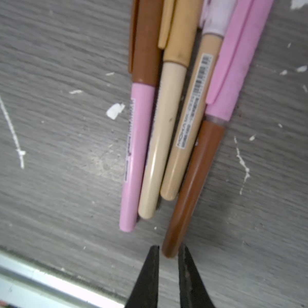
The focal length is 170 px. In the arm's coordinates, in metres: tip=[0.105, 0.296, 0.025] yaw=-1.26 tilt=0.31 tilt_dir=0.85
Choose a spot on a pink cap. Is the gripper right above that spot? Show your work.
Pink cap: at (235, 61)
Spot straight below the gripper: (170, 244)
Offset right in the image ≈ 0.030 m
Offset up in the image ≈ 0.092 m
Image right, in the arm's axes = (cos(yaw), sin(yaw)) = (cos(-1.26), sin(-1.26)) = (0.306, -0.952)
Image up, in the arm's axes = (-sin(yaw), cos(yaw)) = (0.952, 0.306)
Move = offset right × image right + offset up × image up = 0.030 × (0.306, -0.952) + 0.092 × (0.952, 0.306) = (0.097, 0.000) m
Goal = tip + move = (0.105, 0.296) + (0.097, 0.000) = (0.202, 0.296) m
Length of the move = √(0.097² + 0.000²) = 0.097 m
Lined up (within 0.02 m)? 0.097 ≥ 0.02, so no
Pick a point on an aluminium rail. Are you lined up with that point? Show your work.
Aluminium rail: at (14, 277)
Spot straight below the gripper: (170, 244)
Offset right in the image ≈ -0.121 m
Offset up in the image ≈ -0.044 m
Image right, in the arm's axes = (cos(yaw), sin(yaw)) = (cos(-1.26), sin(-1.26)) = (0.306, -0.952)
Image up, in the arm's axes = (-sin(yaw), cos(yaw)) = (0.952, 0.306)
Move = offset right × image right + offset up × image up = -0.121 × (0.306, -0.952) + (-0.044) × (0.952, 0.306) = (-0.079, 0.102) m
Goal = tip + move = (0.105, 0.296) + (-0.079, 0.102) = (0.026, 0.398) m
Length of the move = √((-0.079)² + 0.102²) = 0.129 m
Lined up (within 0.02 m)? 0.129 ≥ 0.02, so no
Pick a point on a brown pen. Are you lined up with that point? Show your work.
Brown pen: at (190, 187)
Spot straight below the gripper: (170, 244)
Offset right in the image ≈ 0.011 m
Offset up in the image ≈ 0.034 m
Image right, in the arm's axes = (cos(yaw), sin(yaw)) = (cos(-1.26), sin(-1.26)) = (0.306, -0.952)
Image up, in the arm's axes = (-sin(yaw), cos(yaw)) = (0.952, 0.306)
Move = offset right × image right + offset up × image up = 0.011 × (0.306, -0.952) + 0.034 × (0.952, 0.306) = (0.036, 0.000) m
Goal = tip + move = (0.105, 0.296) + (0.036, 0.000) = (0.141, 0.296) m
Length of the move = √(0.036² + 0.000²) = 0.036 m
Lined up (within 0.02 m)? 0.036 ≥ 0.02, so no
